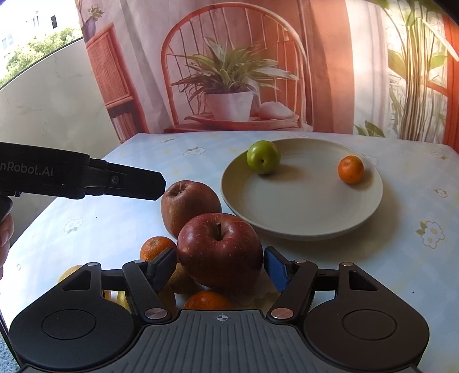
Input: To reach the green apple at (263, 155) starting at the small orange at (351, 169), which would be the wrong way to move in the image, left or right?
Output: right
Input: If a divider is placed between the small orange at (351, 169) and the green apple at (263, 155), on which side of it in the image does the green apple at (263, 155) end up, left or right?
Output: left
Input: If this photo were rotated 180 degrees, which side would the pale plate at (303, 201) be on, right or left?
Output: left
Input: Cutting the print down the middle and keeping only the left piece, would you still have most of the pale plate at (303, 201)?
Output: no
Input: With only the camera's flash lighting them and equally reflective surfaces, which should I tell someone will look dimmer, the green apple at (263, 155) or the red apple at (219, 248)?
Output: the green apple
